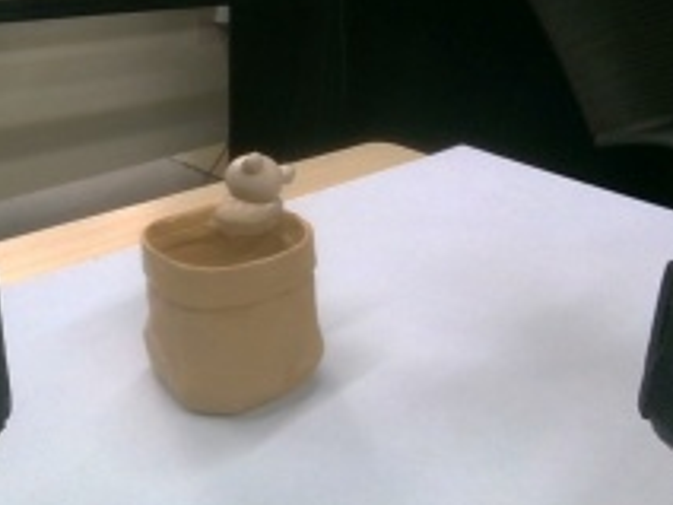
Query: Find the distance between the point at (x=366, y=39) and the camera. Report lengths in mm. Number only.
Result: 1470
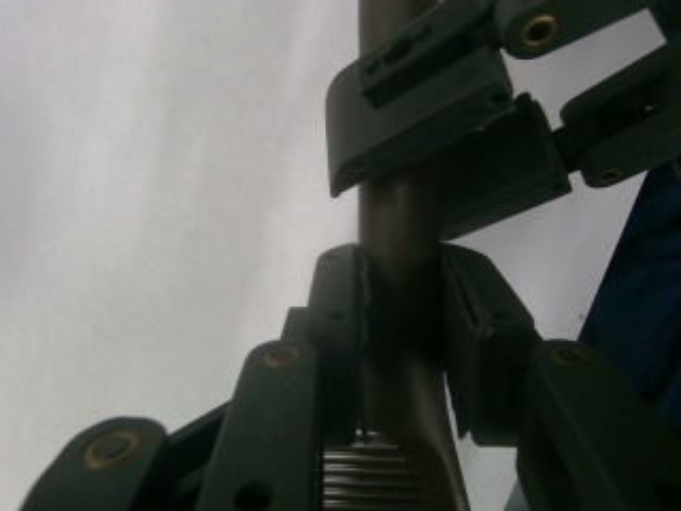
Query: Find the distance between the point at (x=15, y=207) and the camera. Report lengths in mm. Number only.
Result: 168
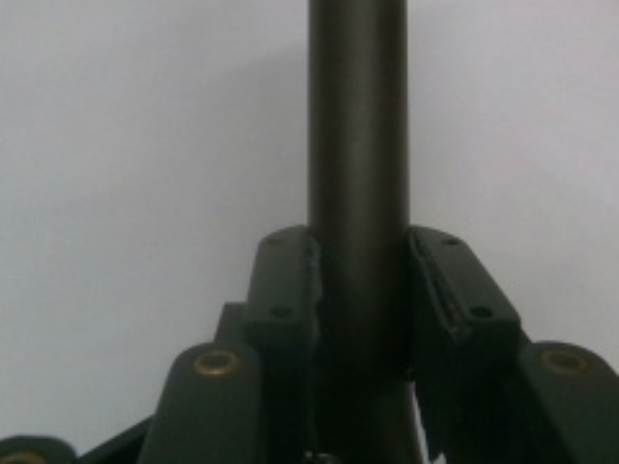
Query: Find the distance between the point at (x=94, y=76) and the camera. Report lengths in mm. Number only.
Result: 154
